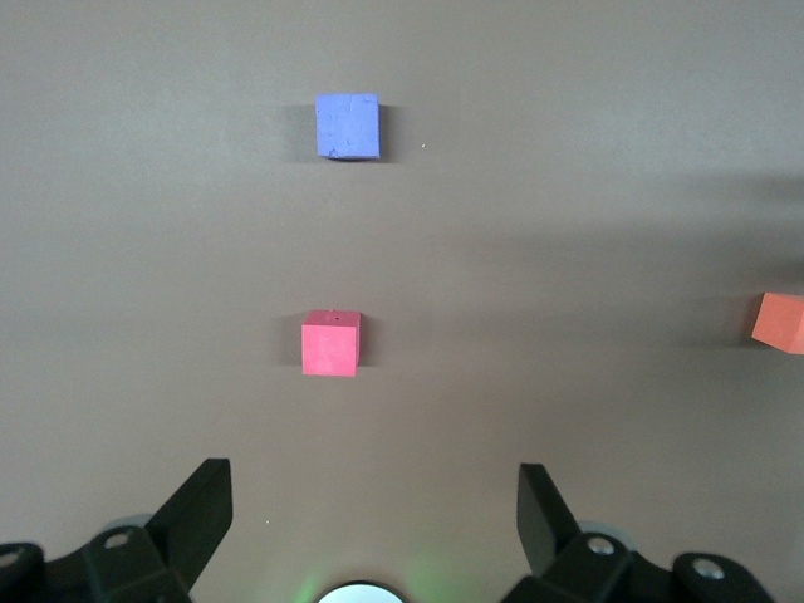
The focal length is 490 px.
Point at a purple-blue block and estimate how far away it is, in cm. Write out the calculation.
Location: (347, 118)
Endpoints: (347, 94), (347, 158)
Size in the image = 158 − 94 = 64 px
Physical size ≈ 6.1 cm
Depth = focal length × physical size / size in the image = 490 × 6.1 / 64 = 46.7 cm
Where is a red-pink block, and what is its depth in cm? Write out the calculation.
Location: (331, 332)
Endpoints: (331, 310), (331, 374)
Size in the image = 374 − 310 = 64 px
Physical size ≈ 7.5 cm
Depth = focal length × physical size / size in the image = 490 × 7.5 / 64 = 57.4 cm
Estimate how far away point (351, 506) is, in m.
0.661
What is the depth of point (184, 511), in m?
0.118
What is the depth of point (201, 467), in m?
0.148
